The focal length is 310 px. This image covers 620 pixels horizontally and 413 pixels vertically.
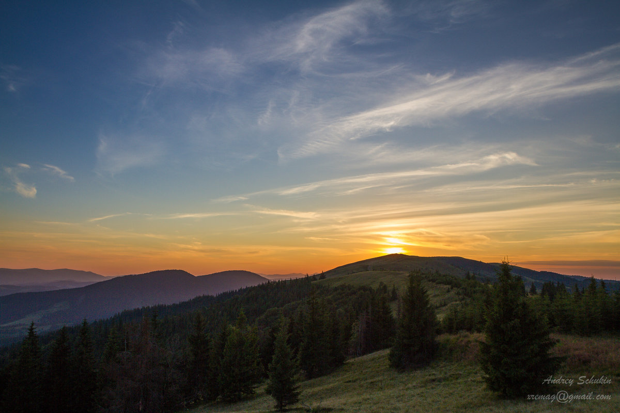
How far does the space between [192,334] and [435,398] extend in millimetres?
40534

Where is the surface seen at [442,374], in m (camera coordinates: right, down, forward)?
(13.79, 17.52, 32.88)

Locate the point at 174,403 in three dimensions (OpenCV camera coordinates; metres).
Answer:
(-18.02, 26.19, 41.81)

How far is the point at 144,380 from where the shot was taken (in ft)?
118

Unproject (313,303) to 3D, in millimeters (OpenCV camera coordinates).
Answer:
(577, 16722, 54031)

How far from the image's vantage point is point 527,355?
20.4m

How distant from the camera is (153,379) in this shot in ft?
120

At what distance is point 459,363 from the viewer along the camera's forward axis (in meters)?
34.4

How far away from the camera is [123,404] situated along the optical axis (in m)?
34.8

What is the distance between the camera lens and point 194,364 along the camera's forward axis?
51188mm

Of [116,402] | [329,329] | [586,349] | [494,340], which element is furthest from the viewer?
[329,329]

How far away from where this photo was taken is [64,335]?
47.7 m

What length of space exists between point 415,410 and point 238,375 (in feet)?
87.8

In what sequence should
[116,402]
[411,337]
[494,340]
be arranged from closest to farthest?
[494,340] < [116,402] < [411,337]

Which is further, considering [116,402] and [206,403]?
[206,403]

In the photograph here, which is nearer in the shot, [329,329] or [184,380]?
[184,380]

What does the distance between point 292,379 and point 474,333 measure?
77.9ft

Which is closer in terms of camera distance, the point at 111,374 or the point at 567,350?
the point at 567,350

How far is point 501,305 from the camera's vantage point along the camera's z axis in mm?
22203

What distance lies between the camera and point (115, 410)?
34.8m

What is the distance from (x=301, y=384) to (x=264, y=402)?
10717mm

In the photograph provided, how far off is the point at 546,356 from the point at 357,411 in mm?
13777

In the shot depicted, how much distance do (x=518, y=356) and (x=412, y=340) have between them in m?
20.2
